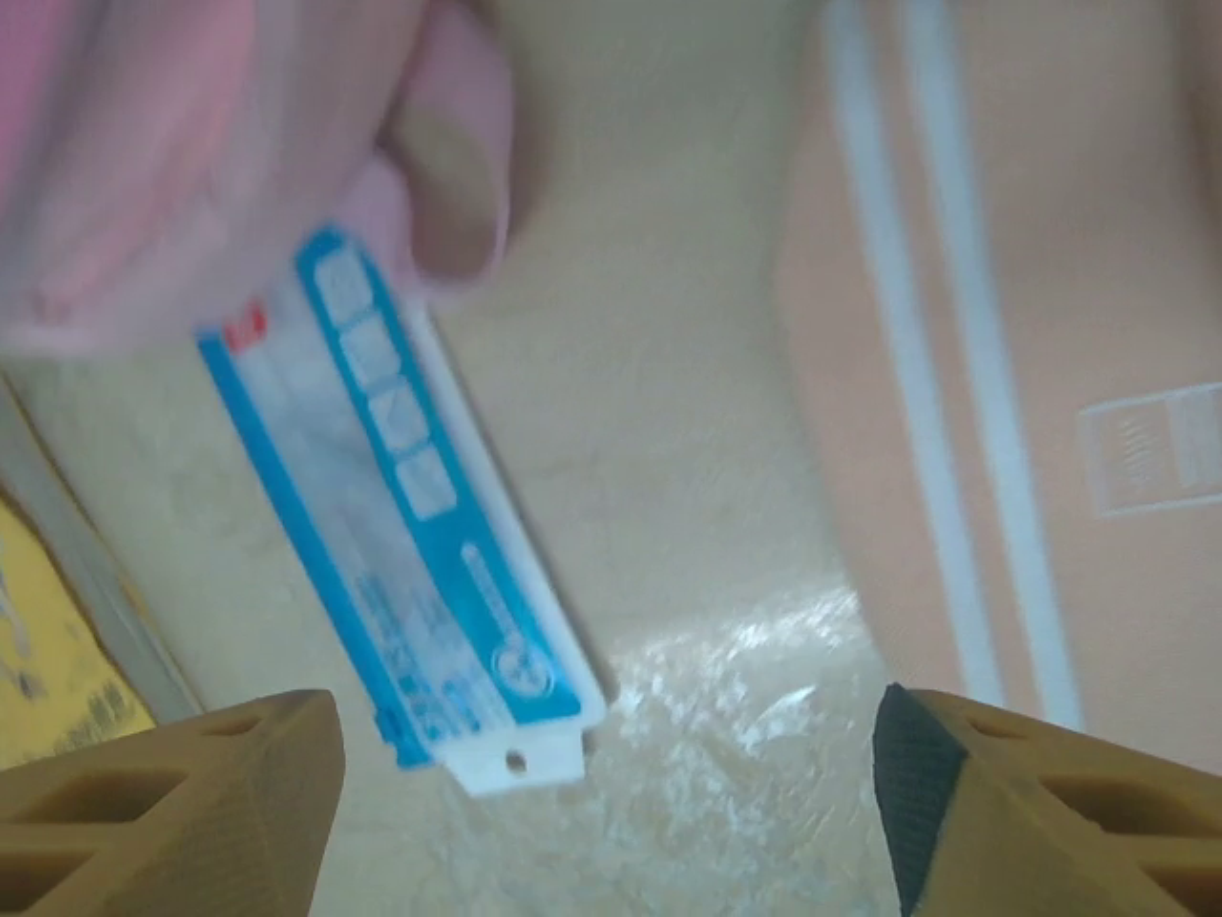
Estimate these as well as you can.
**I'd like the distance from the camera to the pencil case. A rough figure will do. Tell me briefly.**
From the viewpoint of this photo, the pencil case is 15 cm away.

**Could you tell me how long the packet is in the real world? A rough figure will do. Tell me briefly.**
The estimated length of the packet is 17 cm.

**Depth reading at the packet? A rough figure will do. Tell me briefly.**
From where the picture was taken, the packet is about 22 cm away.

